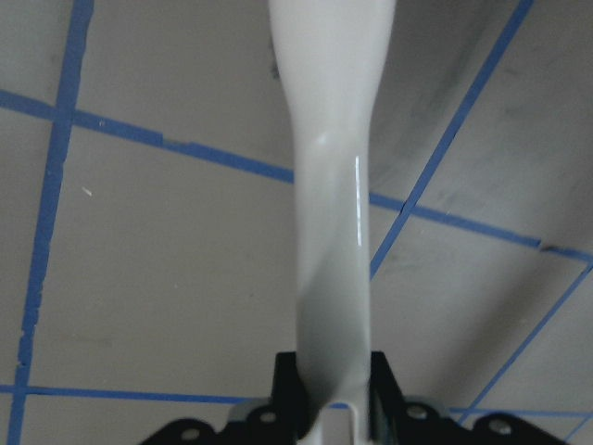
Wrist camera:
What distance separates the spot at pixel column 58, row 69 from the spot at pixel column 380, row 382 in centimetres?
Looks like 22.7 cm.
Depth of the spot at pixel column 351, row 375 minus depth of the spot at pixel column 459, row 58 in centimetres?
-15.4 cm, approximately.
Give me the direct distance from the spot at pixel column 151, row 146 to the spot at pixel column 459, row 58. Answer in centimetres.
About 20.8 cm.
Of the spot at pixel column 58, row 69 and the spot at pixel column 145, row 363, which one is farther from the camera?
The spot at pixel column 145, row 363, it's more distant.
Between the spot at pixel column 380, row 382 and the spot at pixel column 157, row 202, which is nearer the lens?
The spot at pixel column 380, row 382, by the look of it.
